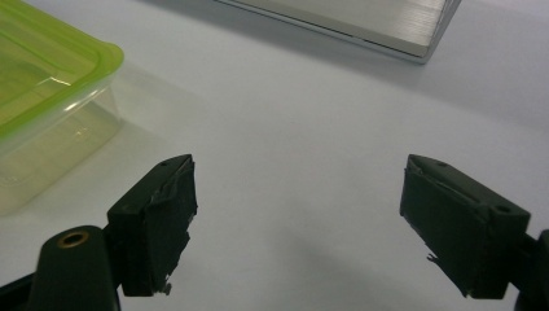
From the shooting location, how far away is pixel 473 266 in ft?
0.217

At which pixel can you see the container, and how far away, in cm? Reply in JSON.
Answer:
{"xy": [39, 83], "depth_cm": 19.8}

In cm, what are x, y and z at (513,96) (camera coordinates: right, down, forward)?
(18.5, -4.5, 21.6)

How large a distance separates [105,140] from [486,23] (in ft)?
1.159

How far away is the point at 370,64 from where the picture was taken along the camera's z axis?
23.4cm

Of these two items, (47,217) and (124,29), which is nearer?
(47,217)

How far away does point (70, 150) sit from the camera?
0.566ft

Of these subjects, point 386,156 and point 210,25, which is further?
point 210,25

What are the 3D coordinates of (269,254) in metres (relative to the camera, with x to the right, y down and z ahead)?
(-0.002, 0.050, 0.141)

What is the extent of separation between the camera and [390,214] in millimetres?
155

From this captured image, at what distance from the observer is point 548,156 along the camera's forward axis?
0.183 m

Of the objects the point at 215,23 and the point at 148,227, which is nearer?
the point at 148,227

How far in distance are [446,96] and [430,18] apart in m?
0.087

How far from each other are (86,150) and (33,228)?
51mm

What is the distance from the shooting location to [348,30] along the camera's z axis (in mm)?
246

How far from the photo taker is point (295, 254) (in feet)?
0.463

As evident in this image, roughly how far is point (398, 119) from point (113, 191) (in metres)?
0.188

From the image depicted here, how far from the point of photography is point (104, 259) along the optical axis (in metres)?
0.056
